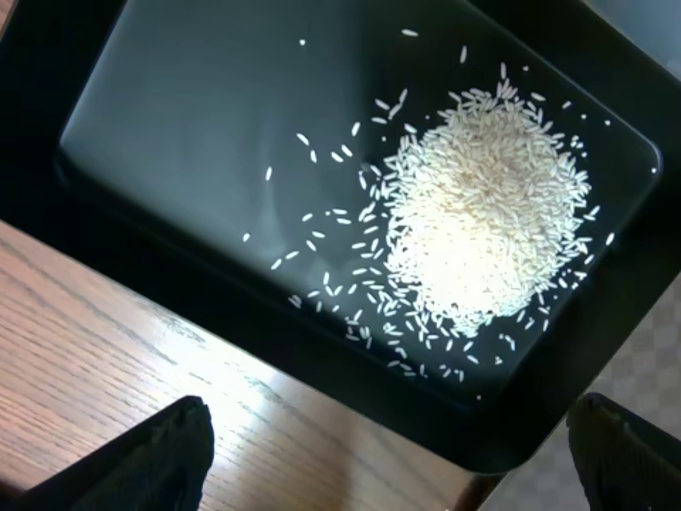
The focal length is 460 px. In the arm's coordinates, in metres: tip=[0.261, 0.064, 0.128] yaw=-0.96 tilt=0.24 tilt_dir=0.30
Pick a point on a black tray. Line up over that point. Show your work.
Black tray: pixel (115, 85)
Where the gripper would land: (366, 263)
Offset right in the image ≈ -0.110 m
Offset up in the image ≈ 0.082 m
Image right, in the arm's axes = (cos(yaw), sin(yaw)) = (cos(-0.96), sin(-0.96)) = (0.574, -0.819)
Image up, in the arm's axes = (-sin(yaw), cos(yaw)) = (0.819, 0.574)
Move = offset right × image right + offset up × image up = -0.110 × (0.574, -0.819) + 0.082 × (0.819, 0.574) = (0.004, 0.137) m
New position = tip + move = (0.261, 0.064) + (0.004, 0.137) = (0.265, 0.201) m
Distance to move = √(0.004² + 0.137²) = 0.137 m
Lined up to begin with (within 0.02 m)? 0.137 ≥ 0.02, so no
